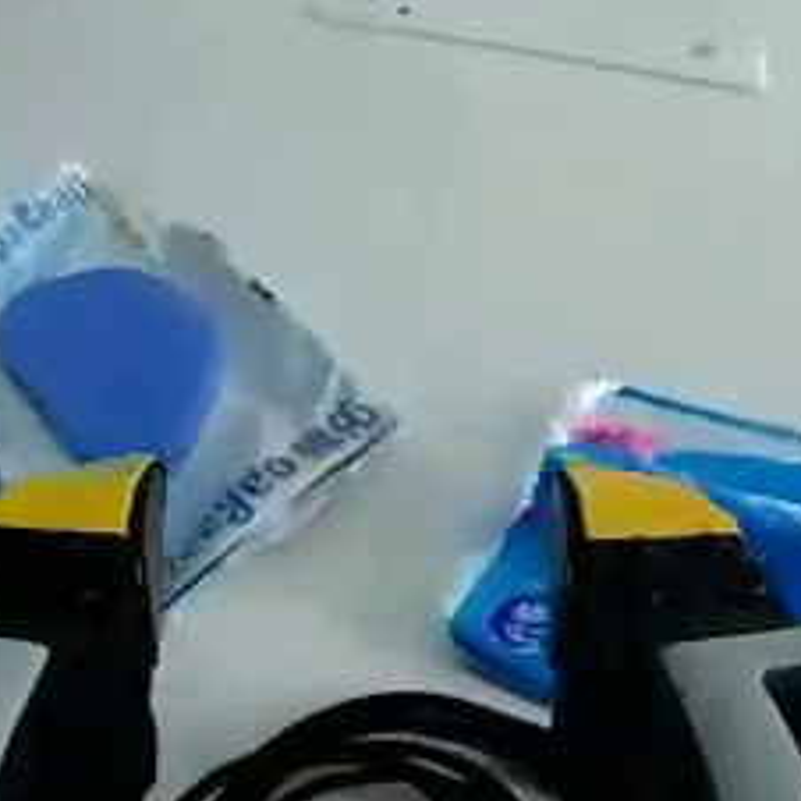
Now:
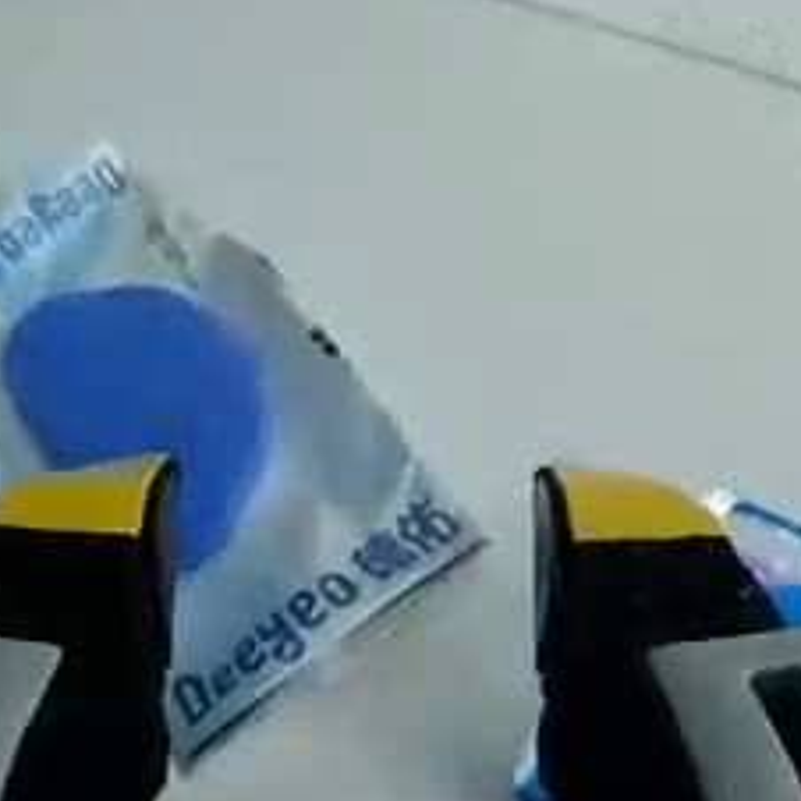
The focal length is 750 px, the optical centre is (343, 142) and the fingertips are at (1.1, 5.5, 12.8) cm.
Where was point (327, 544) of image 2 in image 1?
[270, 438]
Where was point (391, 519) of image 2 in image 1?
[322, 416]
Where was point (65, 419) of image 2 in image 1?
[51, 379]
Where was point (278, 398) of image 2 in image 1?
[227, 340]
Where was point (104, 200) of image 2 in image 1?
[75, 206]
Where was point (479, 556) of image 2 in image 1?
[395, 433]
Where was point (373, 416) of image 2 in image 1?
[303, 340]
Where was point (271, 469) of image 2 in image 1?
[222, 392]
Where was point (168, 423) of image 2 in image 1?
[137, 376]
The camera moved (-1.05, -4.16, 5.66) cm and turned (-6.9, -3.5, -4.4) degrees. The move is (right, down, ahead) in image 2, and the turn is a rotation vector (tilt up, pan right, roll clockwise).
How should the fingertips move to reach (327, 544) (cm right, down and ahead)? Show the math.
Same point in image 1: (270, 438)
Lens distortion: too large to triangulate
Depth ≈ 17.8 cm
Right of the camera ≈ -0.4 cm
Down from the camera ≈ 10.6 cm
Offset = (right, down, depth) - fingertips = (-0.4, 10.6, 17.8) - (1.1, 5.5, 12.8) = (-1.5, 5.1, 5.0) cm
Between the fingers? no
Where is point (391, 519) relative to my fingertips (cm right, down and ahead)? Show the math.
Same point in image 1: (322, 416)
Lens distortion: too large to triangulate
Depth ≈ 18.1 cm
Right of the camera ≈ 1.3 cm
Down from the camera ≈ 10.0 cm
Offset = (right, down, depth) - fingertips = (1.3, 10.0, 18.1) - (1.1, 5.5, 12.8) = (0.2, 4.5, 5.3) cm
Between the fingers? no
